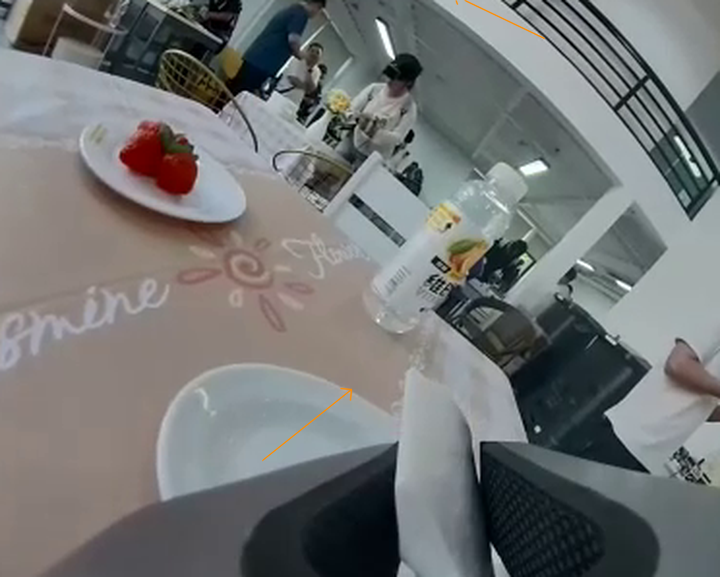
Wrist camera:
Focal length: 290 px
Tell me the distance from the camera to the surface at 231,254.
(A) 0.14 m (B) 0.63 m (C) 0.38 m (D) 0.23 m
(D)
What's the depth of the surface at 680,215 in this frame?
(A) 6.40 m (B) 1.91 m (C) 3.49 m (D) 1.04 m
(B)
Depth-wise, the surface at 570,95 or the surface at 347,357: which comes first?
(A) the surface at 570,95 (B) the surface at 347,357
(B)
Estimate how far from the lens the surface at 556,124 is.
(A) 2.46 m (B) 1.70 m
(A)
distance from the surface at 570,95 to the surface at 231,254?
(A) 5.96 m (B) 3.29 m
(B)
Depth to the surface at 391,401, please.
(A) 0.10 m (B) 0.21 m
(B)
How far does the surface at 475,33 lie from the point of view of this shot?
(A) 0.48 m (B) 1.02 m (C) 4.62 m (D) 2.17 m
(D)
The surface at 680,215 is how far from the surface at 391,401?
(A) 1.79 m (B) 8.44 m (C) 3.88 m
(C)
